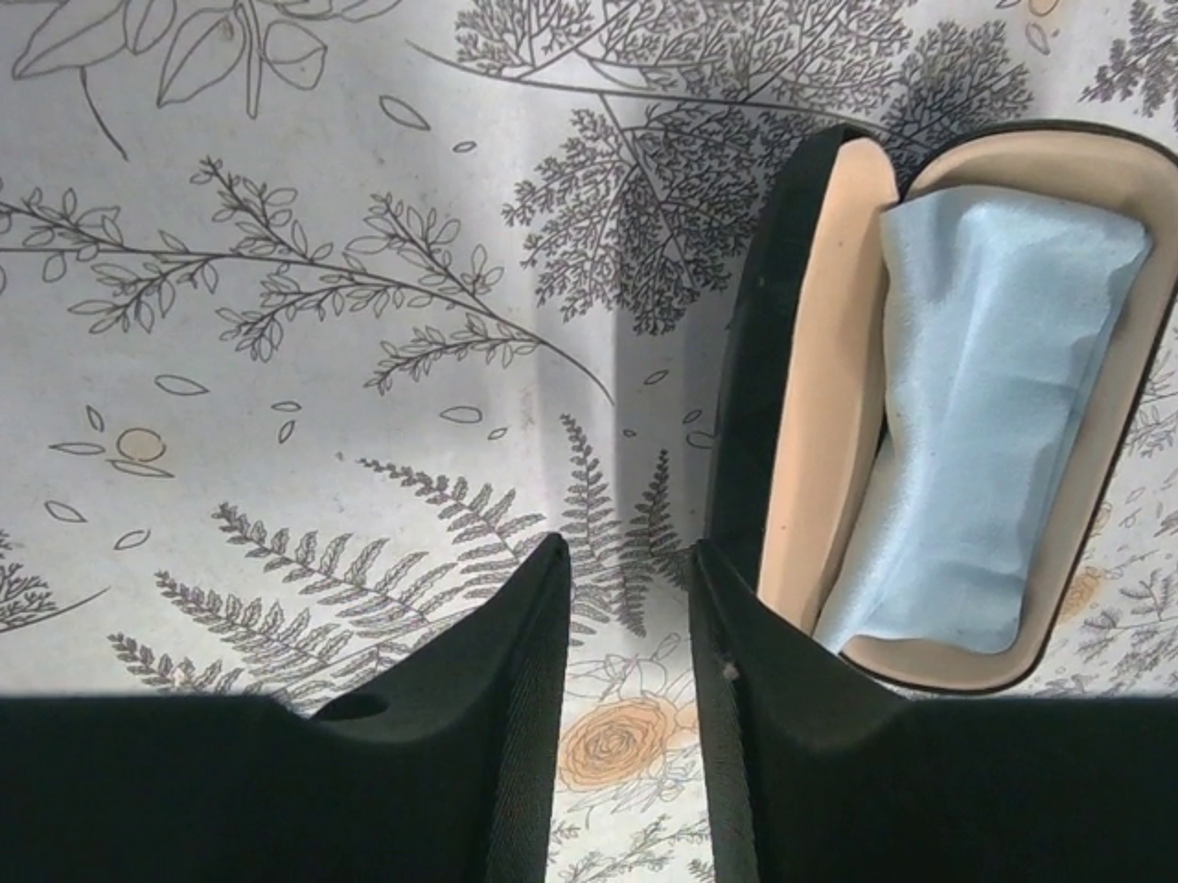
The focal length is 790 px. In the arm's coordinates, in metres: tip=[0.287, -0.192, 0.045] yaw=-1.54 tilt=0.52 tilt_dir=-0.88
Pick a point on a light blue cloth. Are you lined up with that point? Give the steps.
Light blue cloth: at (1015, 262)
Going straight down, the gripper lands at: (563, 449)
Offset right in the picture: about 0.093 m
Offset up in the picture: about 0.040 m
Picture right, in the arm's axes = (cos(yaw), sin(yaw)) = (cos(-1.54), sin(-1.54)) = (0.031, -1.000)
Picture up, in the arm's axes = (-sin(yaw), cos(yaw)) = (1.000, 0.031)
Move = offset right * picture right + offset up * picture up = 0.093 * (0.031, -1.000) + 0.040 * (1.000, 0.031) = (0.043, -0.092) m
New position = tip + move = (0.287, -0.192) + (0.043, -0.092) = (0.330, -0.284) m
Distance to move = sqrt(0.043^2 + (-0.092)^2) = 0.102 m
Lined up (within 0.02 m)? 0.102 >= 0.02, so no
